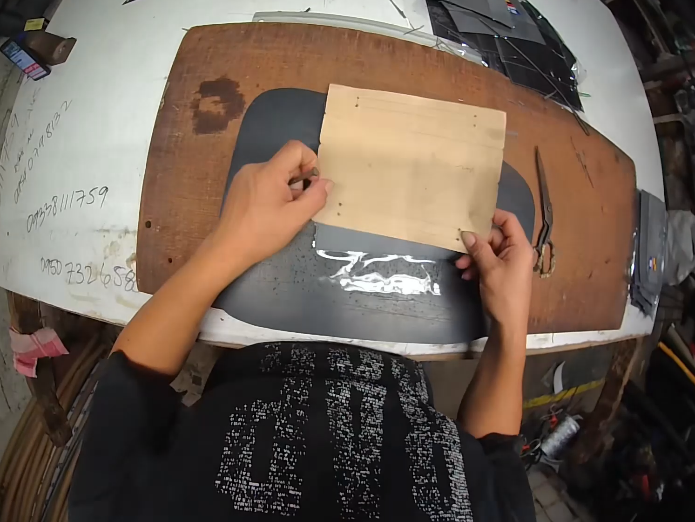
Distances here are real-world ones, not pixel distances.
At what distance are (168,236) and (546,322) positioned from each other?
1.868 ft

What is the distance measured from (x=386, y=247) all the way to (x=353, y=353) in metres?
0.130

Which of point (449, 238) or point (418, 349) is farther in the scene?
point (418, 349)

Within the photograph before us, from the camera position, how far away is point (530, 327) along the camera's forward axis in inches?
14.84

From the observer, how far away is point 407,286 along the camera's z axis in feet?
1.098

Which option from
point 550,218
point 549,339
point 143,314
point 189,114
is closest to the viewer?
point 143,314

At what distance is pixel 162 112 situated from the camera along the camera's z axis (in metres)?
0.279

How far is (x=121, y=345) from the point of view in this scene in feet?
0.753

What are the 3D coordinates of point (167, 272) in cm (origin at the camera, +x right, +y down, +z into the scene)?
(-22.3, 1.3, 30.6)

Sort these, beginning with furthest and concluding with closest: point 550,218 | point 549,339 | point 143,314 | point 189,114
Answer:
point 549,339, point 550,218, point 189,114, point 143,314

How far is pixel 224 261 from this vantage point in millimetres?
243

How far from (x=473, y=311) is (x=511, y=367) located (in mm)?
98

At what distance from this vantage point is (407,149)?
0.308m

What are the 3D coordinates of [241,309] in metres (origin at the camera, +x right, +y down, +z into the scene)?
(-0.123, 0.057, 0.316)

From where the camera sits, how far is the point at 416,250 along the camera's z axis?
0.337 metres

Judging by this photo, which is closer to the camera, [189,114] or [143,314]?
[143,314]

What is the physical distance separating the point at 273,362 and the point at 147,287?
0.629ft

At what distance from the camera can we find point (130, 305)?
0.323 meters

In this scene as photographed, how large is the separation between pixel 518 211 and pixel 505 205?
0.024 metres

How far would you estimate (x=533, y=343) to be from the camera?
15.76 inches

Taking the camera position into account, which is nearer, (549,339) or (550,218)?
(550,218)

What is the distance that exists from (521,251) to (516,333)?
8.8 cm

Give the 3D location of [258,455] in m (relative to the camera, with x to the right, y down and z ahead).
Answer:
(-0.061, 0.139, 0.164)
